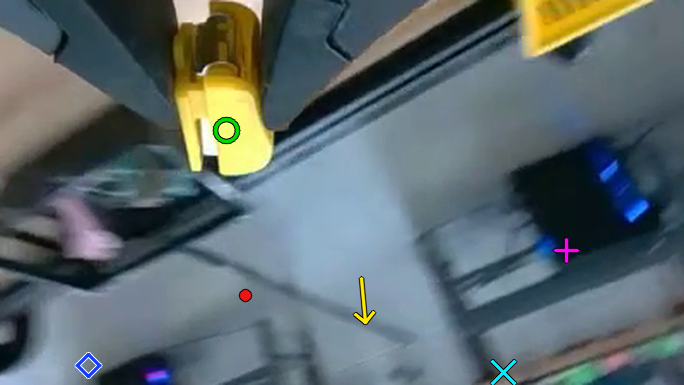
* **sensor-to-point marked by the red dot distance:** 3.06 m.
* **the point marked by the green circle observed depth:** 0.10 m.
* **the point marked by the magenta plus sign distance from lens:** 2.55 m.
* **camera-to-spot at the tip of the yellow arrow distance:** 4.18 m.
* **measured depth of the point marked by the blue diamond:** 3.27 m.
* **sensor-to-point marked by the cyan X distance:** 2.82 m.
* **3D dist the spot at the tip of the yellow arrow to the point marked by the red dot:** 1.38 m.
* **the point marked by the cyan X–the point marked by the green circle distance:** 2.97 m.
